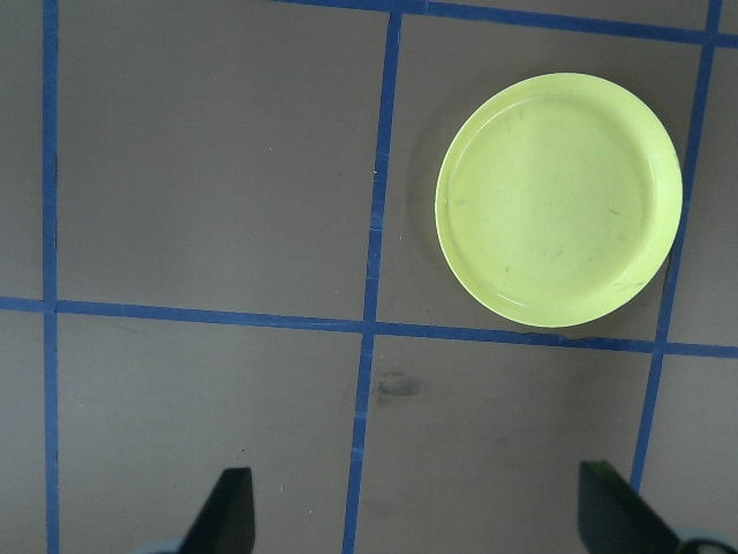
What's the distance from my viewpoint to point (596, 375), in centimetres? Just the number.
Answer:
43.2
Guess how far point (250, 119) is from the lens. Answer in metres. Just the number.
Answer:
0.387
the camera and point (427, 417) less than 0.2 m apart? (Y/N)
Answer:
N
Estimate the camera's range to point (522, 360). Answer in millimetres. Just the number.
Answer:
427
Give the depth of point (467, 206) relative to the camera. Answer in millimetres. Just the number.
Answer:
399
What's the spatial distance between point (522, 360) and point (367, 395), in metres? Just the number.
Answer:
0.127
